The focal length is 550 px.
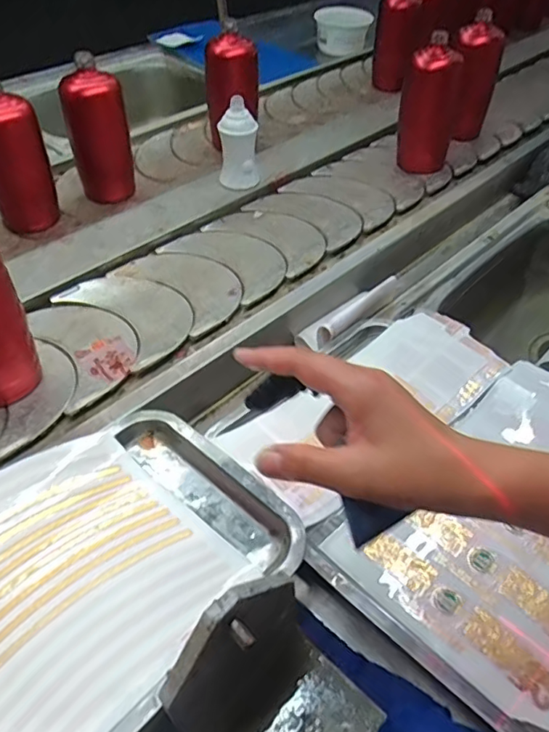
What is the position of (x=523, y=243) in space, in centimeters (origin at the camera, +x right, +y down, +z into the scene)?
(40.4, -19.9, 89.3)

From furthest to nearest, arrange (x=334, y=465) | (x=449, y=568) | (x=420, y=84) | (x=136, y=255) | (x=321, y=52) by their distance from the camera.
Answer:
(x=321, y=52) > (x=420, y=84) > (x=136, y=255) > (x=449, y=568) > (x=334, y=465)

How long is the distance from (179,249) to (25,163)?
228mm

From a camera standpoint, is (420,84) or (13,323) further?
(420,84)

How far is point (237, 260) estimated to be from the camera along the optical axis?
712 mm

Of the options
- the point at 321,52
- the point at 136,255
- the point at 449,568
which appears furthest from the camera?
the point at 321,52

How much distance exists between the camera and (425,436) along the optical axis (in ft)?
0.983

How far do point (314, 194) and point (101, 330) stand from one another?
1.349 ft

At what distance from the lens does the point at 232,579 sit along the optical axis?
14.92 inches

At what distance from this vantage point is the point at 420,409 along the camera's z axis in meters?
0.313

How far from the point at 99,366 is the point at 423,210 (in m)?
0.510

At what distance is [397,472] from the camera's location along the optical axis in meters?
0.293

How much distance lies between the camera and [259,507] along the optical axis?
417 millimetres

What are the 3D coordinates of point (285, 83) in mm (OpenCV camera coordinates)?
(23, -615, 1195)

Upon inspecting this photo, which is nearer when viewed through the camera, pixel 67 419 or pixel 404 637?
pixel 404 637

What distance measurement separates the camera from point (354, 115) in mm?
1054

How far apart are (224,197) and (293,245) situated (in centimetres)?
15.1

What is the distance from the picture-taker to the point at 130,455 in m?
0.463

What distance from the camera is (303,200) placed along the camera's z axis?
0.833 meters

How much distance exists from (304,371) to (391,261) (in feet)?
1.540

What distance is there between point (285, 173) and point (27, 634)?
0.731 m

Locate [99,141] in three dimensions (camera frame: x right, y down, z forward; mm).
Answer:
(-253, -325, 794)

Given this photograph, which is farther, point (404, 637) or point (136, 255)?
point (136, 255)
